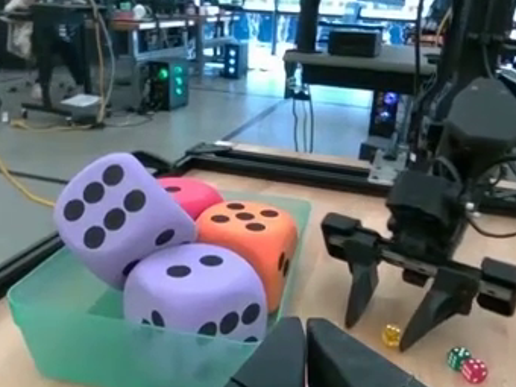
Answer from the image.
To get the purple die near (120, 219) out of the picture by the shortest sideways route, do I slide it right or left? Left
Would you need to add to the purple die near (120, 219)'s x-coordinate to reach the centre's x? Yes
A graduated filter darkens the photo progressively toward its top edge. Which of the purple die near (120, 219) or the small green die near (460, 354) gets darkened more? The purple die
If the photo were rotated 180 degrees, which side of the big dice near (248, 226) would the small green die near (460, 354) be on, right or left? Left
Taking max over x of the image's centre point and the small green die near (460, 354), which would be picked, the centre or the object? The object
